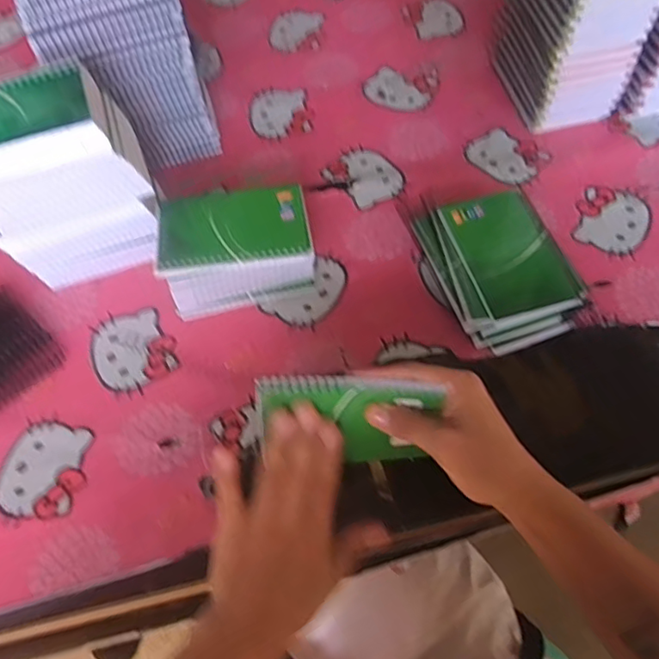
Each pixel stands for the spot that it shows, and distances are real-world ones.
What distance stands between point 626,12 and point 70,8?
1.699ft

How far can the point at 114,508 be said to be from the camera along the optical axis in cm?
47.6

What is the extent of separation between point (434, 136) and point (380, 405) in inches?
14.96

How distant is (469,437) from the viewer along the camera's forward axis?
0.400 m

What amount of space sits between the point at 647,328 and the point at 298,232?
1.097 ft

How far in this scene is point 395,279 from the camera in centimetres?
57.5

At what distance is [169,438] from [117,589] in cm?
12.3

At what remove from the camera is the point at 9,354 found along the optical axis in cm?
54.5

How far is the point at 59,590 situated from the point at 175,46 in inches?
18.96

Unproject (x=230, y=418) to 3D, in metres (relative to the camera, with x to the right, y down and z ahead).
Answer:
(-0.086, 0.078, 0.508)

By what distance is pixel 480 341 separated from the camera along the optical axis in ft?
1.739

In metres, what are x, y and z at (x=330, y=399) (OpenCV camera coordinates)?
(0.001, 0.049, 0.408)

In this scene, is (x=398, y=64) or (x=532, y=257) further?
(x=398, y=64)

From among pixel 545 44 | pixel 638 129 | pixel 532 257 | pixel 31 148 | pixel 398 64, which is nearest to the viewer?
pixel 31 148

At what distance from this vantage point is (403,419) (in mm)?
411

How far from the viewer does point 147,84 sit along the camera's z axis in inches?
22.47

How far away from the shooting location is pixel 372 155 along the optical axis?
25.81 inches

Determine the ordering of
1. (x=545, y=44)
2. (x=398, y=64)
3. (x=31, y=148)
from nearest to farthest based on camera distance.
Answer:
(x=31, y=148) < (x=545, y=44) < (x=398, y=64)

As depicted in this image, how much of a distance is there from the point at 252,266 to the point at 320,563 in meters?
0.250

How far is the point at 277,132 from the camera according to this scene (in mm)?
682

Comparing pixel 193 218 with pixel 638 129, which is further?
pixel 638 129

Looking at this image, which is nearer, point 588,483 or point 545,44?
point 588,483

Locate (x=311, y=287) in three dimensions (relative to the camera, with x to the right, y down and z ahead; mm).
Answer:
(-17, -41, 571)
